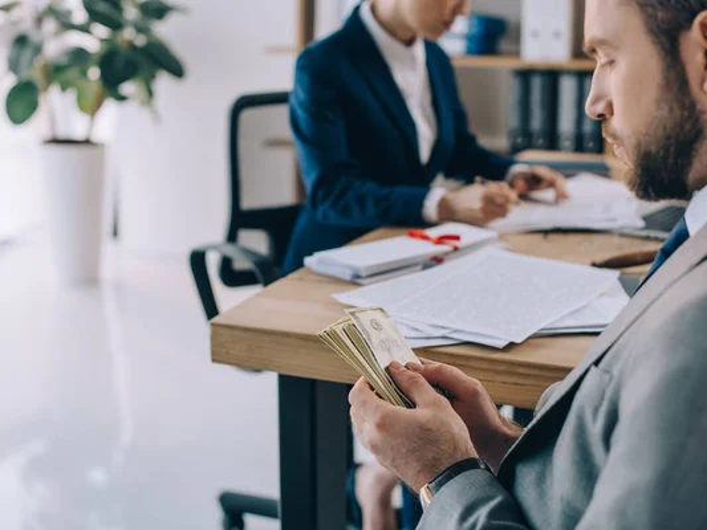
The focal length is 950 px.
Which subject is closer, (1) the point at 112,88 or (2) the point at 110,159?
(1) the point at 112,88

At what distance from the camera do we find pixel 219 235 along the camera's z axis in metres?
4.30

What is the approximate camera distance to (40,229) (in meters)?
4.77

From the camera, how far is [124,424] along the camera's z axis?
2.65 m

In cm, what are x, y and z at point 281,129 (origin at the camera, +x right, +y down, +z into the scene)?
(-20, -37, 261)

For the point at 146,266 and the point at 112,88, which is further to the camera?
the point at 146,266

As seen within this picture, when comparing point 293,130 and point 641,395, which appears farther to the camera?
point 293,130

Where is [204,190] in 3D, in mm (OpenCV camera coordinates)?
(-671, -338, 4291)

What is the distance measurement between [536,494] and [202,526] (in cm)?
148

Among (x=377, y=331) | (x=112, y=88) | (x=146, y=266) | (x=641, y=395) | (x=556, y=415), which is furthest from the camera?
(x=146, y=266)

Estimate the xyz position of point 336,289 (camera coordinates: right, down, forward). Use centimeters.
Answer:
(-2, 4, 137)

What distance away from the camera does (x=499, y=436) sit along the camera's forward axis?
1.00 meters

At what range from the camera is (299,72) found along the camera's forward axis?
2019mm

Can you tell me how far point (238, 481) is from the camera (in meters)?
2.34

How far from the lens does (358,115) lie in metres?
2.04

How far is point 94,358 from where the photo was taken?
3.14m

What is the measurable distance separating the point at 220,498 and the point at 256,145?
81 cm

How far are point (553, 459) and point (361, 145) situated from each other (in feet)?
4.52

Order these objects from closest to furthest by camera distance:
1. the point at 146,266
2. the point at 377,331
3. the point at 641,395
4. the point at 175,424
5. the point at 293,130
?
1. the point at 641,395
2. the point at 377,331
3. the point at 293,130
4. the point at 175,424
5. the point at 146,266

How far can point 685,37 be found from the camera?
701 mm

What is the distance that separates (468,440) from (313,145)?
118cm

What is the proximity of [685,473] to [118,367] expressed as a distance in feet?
8.75

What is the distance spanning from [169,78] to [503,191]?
2778 millimetres
